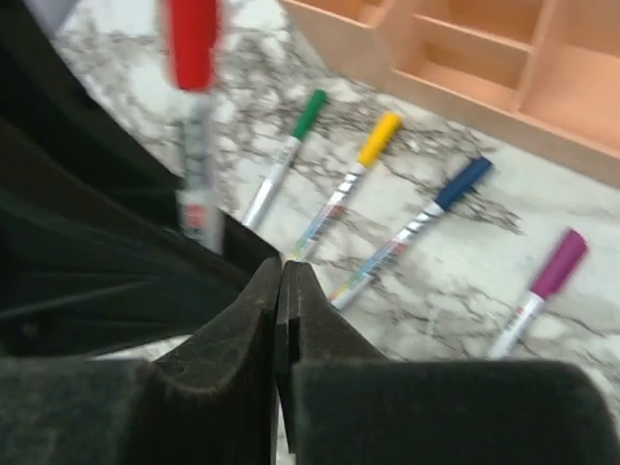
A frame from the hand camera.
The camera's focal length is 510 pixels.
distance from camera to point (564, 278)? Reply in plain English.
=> The camera's distance to point (564, 278) comes out to 28.4 cm.
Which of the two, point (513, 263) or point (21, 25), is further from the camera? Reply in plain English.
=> Between point (513, 263) and point (21, 25), the one lying at greater depth is point (513, 263).
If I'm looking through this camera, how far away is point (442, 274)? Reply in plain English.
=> The camera sees point (442, 274) at a depth of 31.9 cm.
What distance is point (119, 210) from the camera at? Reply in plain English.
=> The depth at point (119, 210) is 13.5 cm.
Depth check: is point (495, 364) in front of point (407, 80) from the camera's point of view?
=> Yes.
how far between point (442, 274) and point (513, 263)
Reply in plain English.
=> Point (442, 274) and point (513, 263) sit about 4.2 cm from each other.
